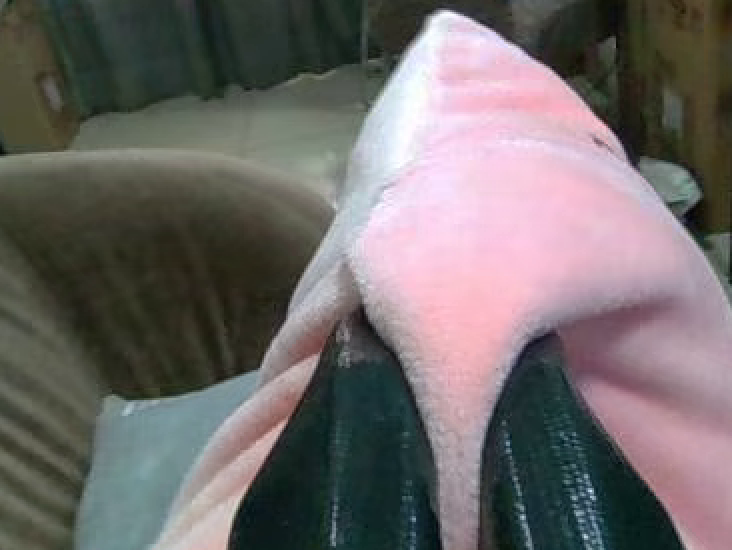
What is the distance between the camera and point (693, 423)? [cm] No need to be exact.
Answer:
~11cm
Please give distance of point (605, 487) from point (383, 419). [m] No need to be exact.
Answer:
~0.02m
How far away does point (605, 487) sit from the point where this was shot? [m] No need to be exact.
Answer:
~0.07m
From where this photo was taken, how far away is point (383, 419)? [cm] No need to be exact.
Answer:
~7cm
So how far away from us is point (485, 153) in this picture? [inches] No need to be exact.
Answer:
~5in
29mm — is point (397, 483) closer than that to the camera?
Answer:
No
